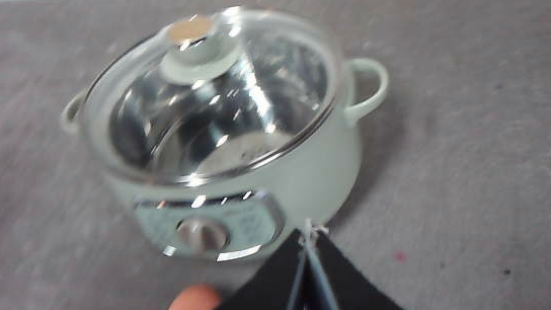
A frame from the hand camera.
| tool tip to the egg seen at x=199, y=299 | 11.0 in |
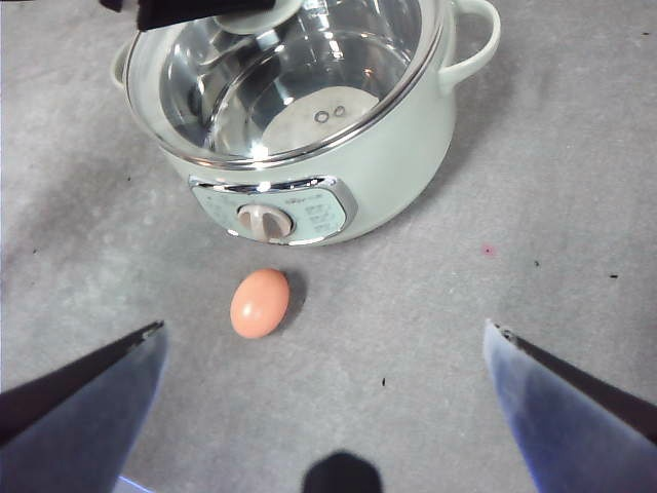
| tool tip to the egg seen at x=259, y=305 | 9.2 in |
